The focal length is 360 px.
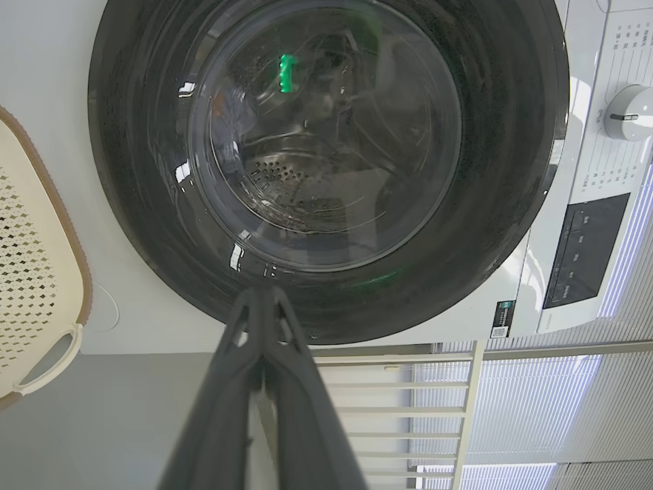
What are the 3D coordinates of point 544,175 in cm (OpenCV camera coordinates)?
(19.8, -6.4, 35.5)

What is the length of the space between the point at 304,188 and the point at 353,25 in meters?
0.178

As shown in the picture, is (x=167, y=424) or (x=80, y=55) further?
(x=167, y=424)

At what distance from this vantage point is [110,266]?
17.80 inches

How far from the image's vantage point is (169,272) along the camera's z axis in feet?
1.325

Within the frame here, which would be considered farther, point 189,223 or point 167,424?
point 167,424

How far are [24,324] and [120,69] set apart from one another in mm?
325

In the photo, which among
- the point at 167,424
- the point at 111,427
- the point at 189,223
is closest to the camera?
the point at 189,223

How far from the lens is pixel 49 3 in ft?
0.972

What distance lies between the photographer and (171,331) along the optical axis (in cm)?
50.8

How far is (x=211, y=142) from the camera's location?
0.396m

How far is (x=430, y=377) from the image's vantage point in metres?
1.577

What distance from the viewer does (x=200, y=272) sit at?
1.344 feet

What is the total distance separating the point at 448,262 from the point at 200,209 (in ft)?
0.925

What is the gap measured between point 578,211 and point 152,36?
18.30 inches

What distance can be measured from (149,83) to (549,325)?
54.4 centimetres

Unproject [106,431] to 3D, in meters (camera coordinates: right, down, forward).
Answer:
(-0.411, 0.354, 0.627)

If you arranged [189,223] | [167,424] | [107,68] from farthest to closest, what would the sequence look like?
[167,424]
[189,223]
[107,68]

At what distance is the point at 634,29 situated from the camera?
1.095ft

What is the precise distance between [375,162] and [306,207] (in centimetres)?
9.6

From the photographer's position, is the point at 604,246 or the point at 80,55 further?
the point at 604,246

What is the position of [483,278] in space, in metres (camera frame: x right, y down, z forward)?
(0.164, 0.036, 0.409)

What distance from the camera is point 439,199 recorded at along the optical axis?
403mm
